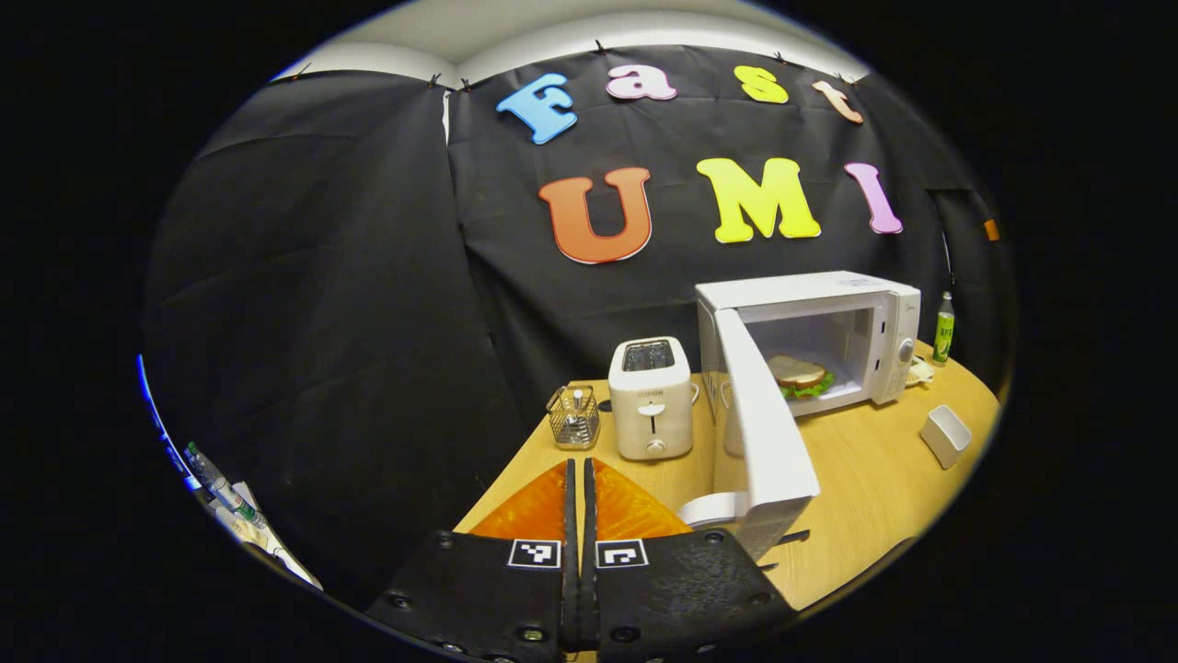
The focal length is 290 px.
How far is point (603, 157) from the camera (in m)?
0.685
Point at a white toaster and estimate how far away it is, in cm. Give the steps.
Position in the image: (652, 389)
Edges: (611, 404), (692, 393)
Size in pixels = √((692 - 611)² + (404 - 393)²) = 82 px
Actual size ≈ 11.2 cm
Distance = focal length · actual size / size in pixels = 290 · 11.2 / 82 = 39.6 cm
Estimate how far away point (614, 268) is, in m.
0.751
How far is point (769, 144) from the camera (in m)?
0.572
